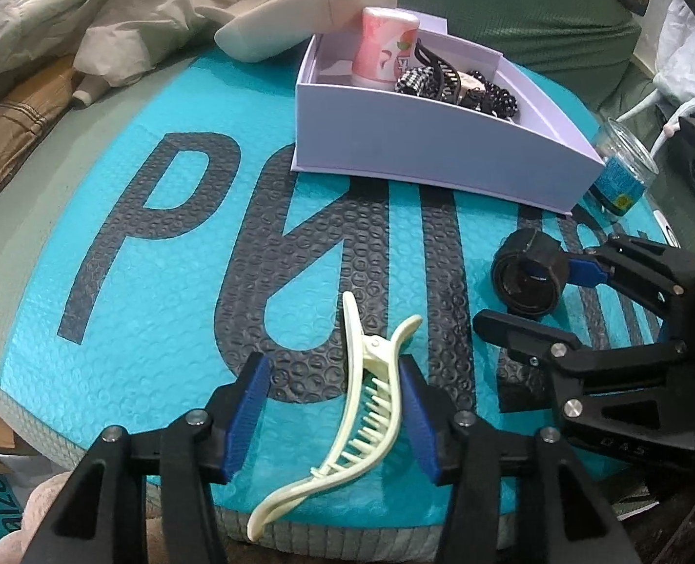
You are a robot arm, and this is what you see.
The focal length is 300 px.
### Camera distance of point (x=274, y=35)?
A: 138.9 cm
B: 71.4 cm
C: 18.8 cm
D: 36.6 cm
C

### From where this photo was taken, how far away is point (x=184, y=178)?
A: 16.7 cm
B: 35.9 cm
A

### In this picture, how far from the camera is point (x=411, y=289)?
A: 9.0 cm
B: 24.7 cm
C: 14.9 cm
C

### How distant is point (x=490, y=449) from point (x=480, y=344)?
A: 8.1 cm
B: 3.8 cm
A

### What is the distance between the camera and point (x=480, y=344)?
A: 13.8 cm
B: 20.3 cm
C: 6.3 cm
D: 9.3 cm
A

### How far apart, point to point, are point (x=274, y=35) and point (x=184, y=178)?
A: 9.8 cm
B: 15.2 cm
B

